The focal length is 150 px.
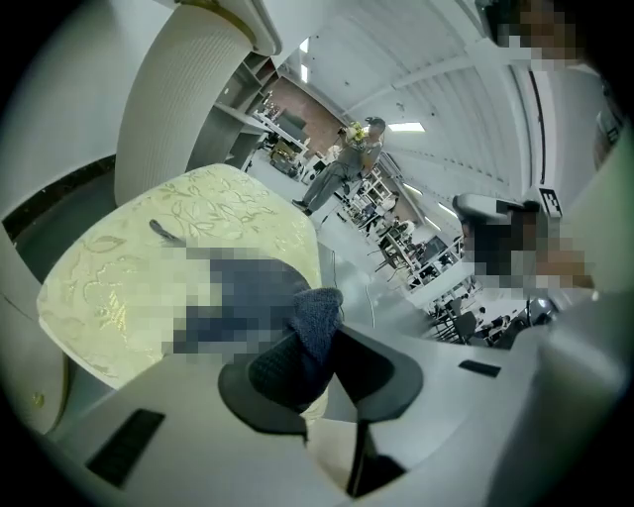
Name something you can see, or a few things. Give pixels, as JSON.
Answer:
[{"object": "seat", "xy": [128, 266]}, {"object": "cloth", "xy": [315, 314]}]

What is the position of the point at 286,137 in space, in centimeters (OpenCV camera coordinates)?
(-63.4, -261.0, 287.3)

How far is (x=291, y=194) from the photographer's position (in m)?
2.59

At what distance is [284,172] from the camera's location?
311.0cm

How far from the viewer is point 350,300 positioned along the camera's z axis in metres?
1.06

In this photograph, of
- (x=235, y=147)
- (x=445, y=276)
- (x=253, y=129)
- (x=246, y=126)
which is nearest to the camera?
(x=246, y=126)

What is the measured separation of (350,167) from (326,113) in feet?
15.27

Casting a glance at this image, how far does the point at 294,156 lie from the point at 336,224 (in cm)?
184.9

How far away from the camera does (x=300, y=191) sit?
10.110 ft

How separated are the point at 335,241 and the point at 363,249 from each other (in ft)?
3.91

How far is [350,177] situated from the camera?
1869mm

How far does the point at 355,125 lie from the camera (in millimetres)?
1314

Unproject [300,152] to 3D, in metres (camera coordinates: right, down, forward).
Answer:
(-0.333, -2.347, 3.154)

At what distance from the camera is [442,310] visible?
3510mm

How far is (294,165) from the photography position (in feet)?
10.35

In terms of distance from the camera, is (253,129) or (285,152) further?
(285,152)

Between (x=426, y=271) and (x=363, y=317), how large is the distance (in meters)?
2.77
